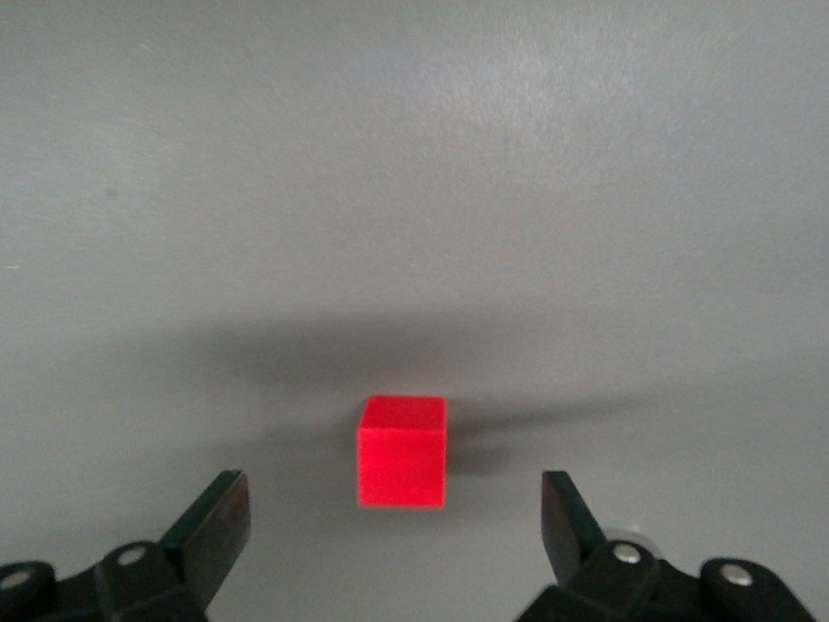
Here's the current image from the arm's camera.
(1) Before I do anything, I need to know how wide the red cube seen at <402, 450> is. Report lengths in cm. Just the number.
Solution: 3.5
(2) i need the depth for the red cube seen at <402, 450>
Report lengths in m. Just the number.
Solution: 0.194
